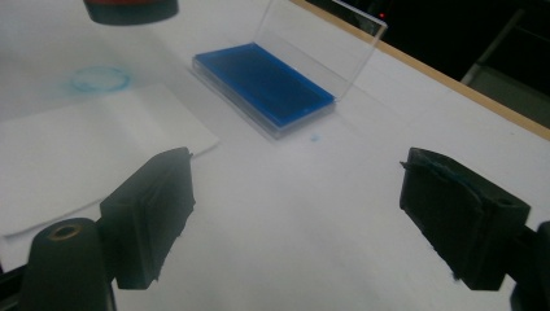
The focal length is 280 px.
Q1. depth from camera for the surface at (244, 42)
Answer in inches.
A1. Roughly 15.0 in

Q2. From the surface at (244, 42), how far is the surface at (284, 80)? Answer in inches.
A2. Roughly 4.8 in

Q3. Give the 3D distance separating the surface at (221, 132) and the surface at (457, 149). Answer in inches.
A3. Roughly 9.8 in

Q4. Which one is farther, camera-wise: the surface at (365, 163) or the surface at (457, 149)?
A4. The surface at (457, 149)

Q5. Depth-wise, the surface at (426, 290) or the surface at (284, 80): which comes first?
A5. The surface at (426, 290)

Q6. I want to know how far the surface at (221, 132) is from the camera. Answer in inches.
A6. Roughly 9.7 in

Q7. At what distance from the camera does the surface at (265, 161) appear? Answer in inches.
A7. Roughly 9.1 in

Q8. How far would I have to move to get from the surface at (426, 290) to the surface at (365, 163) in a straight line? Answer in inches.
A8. Roughly 4.3 in

